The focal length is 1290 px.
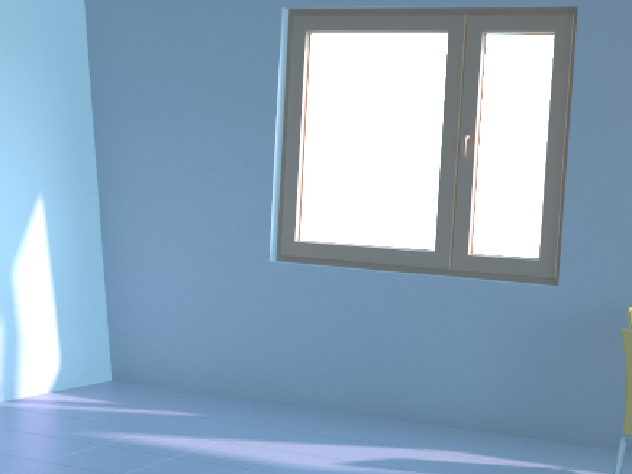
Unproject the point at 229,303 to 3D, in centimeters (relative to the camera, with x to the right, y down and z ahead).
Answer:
(-44, 34, 657)

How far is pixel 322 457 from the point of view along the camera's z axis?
5297mm

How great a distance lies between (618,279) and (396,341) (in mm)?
1106

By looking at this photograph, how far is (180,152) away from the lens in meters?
6.67

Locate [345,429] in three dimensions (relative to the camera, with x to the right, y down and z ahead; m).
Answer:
(0.14, 0.89, 5.90)

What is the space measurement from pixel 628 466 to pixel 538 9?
2100 mm

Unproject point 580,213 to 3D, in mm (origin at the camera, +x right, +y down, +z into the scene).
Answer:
(1191, -103, 5804)

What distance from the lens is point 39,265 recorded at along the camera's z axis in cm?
639

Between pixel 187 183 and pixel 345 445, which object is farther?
pixel 187 183

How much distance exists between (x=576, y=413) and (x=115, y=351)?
2.50 m

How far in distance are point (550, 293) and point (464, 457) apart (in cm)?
91

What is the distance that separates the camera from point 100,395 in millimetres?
6439

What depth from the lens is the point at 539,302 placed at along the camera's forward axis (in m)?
5.89

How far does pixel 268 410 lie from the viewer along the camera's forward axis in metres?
6.26

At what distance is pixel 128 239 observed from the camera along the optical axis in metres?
6.82

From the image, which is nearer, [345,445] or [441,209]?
[345,445]

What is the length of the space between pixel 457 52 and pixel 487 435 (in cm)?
180

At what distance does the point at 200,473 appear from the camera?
4901 mm

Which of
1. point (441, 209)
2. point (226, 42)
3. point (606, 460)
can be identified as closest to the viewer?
point (606, 460)

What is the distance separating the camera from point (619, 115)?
572 cm

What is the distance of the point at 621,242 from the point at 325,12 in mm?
1855

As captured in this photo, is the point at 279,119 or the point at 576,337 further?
the point at 279,119

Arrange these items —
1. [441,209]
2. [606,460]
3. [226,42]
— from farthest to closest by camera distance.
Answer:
[226,42] → [441,209] → [606,460]
